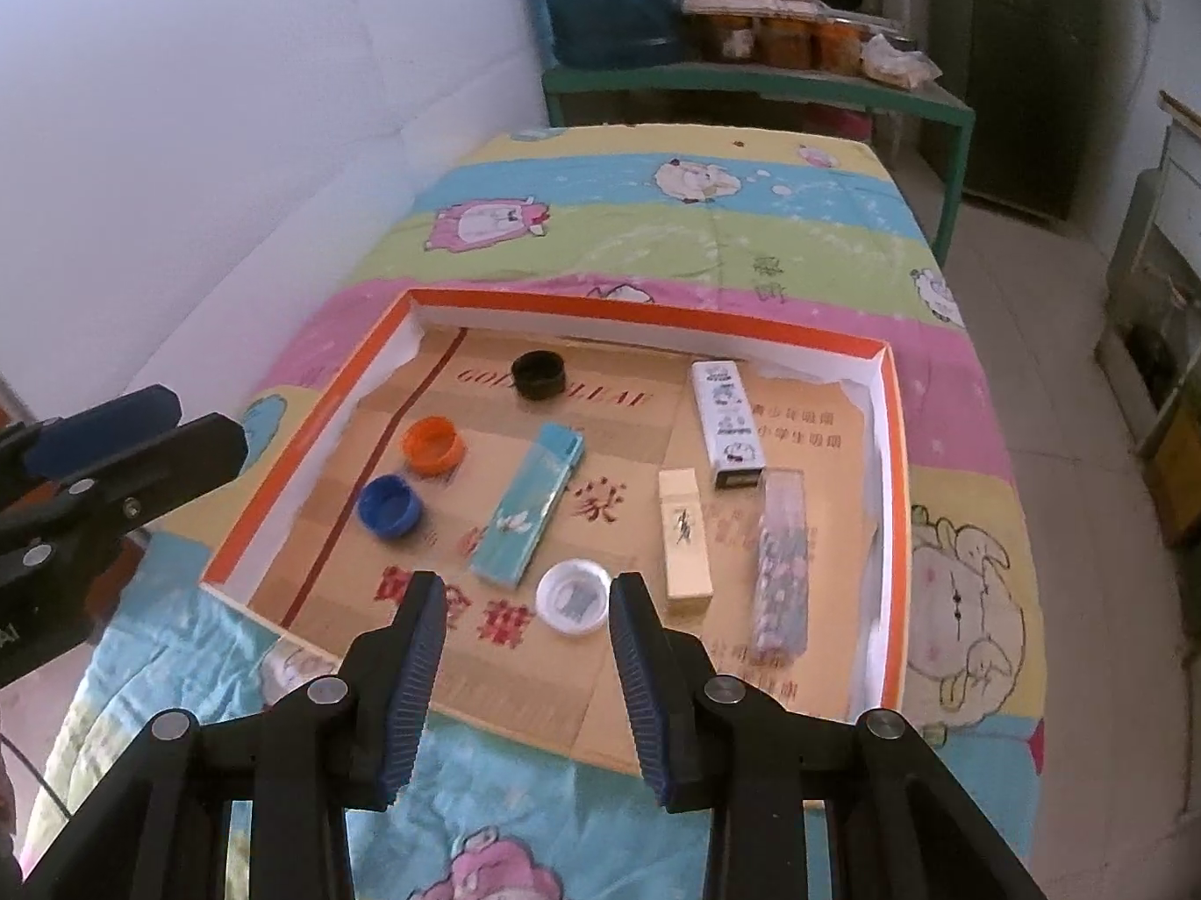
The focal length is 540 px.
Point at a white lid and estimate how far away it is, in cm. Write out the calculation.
Position in the image: (575, 598)
Edges: (568, 635), (575, 559)
Size in the image = sqrt((575 - 568)**2 + (635 - 559)**2) = 76 px
Physical size ~ 3.2 cm
Depth = focal length * physical size / size in the image = 540 * 3.2 / 76 = 22.7 cm
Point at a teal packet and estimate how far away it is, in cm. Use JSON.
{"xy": [529, 517], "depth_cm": 23.8}
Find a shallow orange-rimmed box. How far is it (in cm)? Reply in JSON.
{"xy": [897, 460], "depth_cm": 20.3}
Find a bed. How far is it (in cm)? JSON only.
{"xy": [718, 215], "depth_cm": 40.7}
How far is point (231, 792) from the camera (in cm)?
6.2
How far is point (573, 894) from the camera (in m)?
0.146
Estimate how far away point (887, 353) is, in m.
0.237
